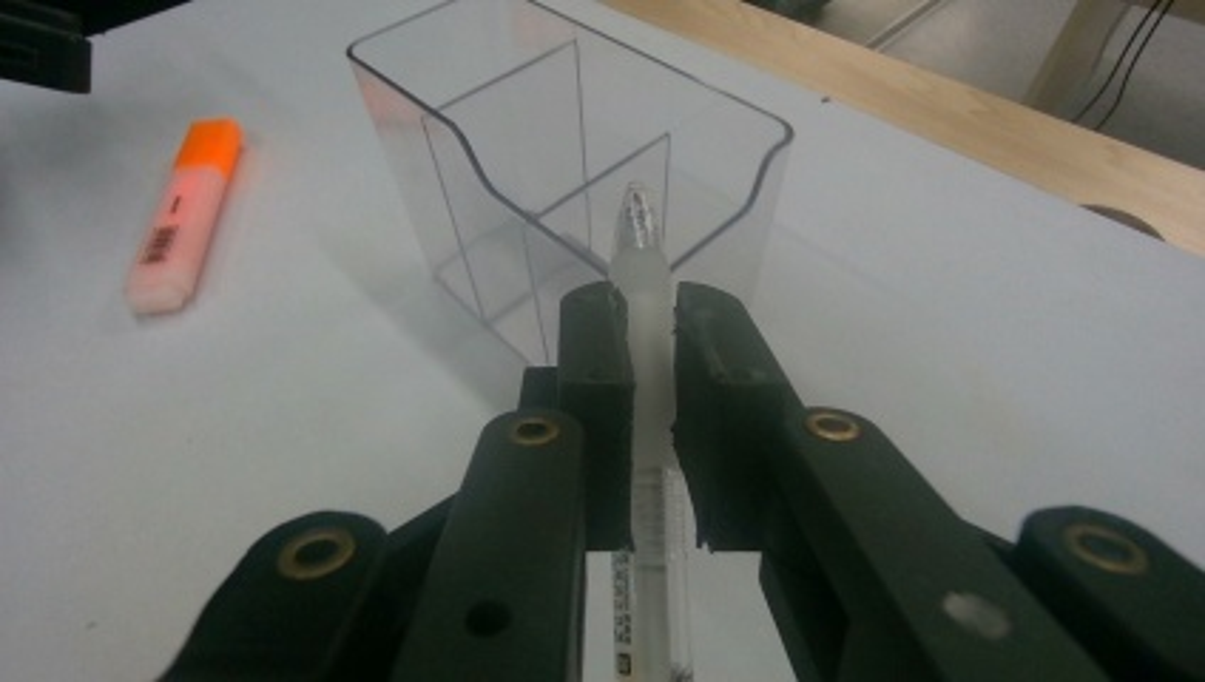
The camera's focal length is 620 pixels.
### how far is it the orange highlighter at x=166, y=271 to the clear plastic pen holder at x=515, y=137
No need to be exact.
16cm

